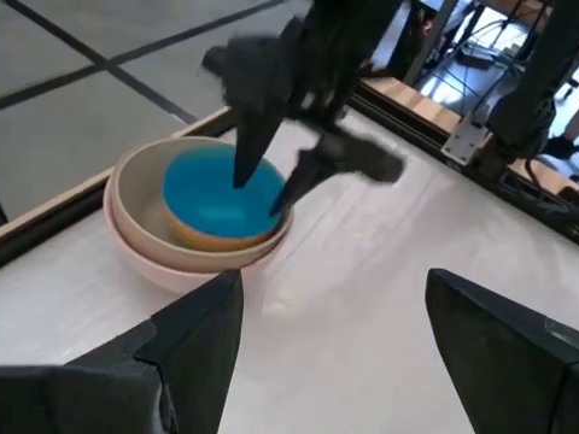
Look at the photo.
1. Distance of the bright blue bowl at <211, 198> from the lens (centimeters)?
39.0 centimeters
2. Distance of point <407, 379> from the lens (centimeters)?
41.7 centimeters
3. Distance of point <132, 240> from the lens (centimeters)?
33.9 centimeters
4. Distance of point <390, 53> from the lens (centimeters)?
276.8 centimeters
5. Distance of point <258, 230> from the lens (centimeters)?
36.9 centimeters
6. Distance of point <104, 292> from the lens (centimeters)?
39.9 centimeters
